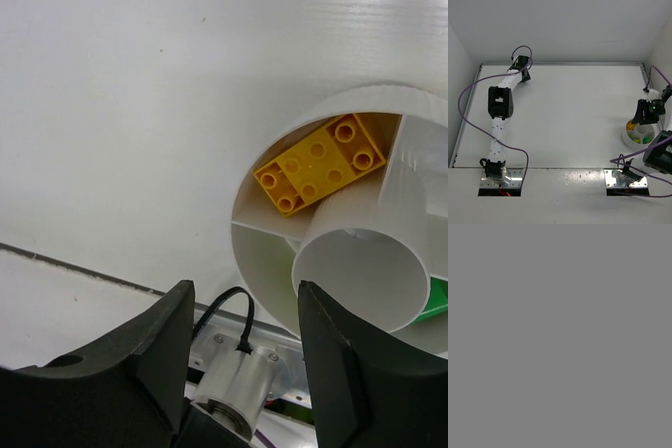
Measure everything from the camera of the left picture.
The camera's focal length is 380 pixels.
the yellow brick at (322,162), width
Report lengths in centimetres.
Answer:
Something like 3.3 centimetres.
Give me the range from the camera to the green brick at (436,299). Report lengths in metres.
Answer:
Approximately 0.216 metres.
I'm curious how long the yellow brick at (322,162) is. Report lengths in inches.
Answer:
2.5 inches or so.
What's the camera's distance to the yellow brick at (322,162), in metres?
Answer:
It's 0.192 metres away.
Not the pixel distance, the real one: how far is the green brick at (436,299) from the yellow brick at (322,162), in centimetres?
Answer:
Roughly 10.6 centimetres in a straight line.
